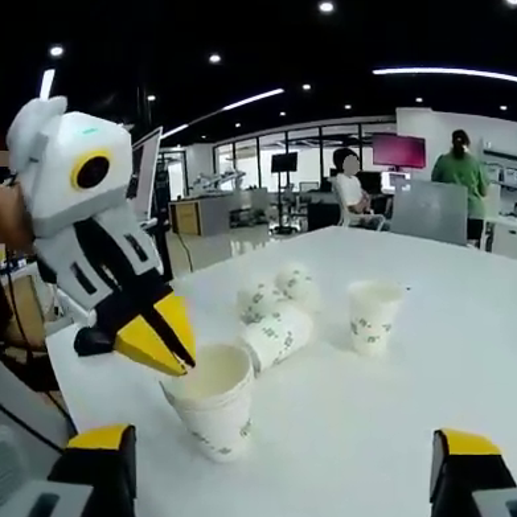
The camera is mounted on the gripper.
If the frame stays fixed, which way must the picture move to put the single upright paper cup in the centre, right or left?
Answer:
Left
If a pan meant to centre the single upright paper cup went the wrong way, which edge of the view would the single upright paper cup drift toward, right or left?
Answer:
Right
